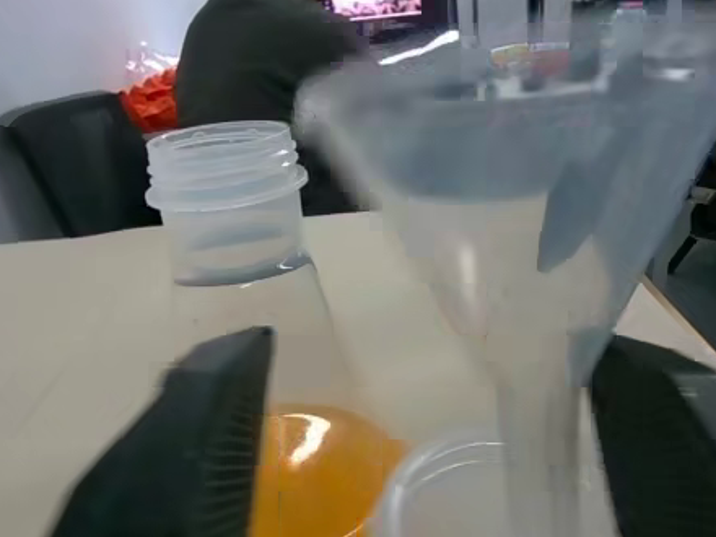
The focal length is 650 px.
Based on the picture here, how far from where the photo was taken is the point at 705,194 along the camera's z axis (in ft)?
0.520

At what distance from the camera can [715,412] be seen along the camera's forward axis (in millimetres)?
67

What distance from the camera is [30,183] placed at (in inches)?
36.87

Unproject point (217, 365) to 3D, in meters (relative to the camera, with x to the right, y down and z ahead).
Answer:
(-0.018, 0.012, 0.082)

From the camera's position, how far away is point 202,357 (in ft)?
0.283

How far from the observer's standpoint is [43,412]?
0.351 m

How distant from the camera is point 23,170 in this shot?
36.49 inches

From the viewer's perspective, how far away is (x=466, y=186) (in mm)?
107

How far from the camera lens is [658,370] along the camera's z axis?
74 mm

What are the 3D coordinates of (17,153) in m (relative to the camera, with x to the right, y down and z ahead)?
(-0.471, -0.158, 0.911)

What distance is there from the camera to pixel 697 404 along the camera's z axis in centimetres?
6.8
